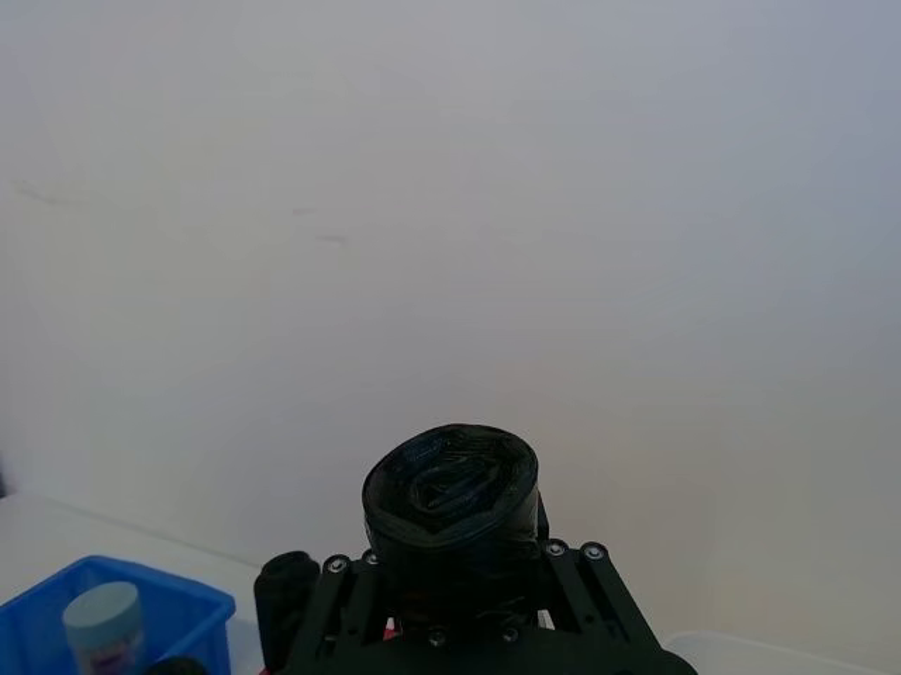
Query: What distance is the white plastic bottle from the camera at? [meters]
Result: 0.403 meters.
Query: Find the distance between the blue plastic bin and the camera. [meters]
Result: 0.460 meters.
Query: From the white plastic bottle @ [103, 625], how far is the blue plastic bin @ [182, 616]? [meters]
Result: 0.069 meters.
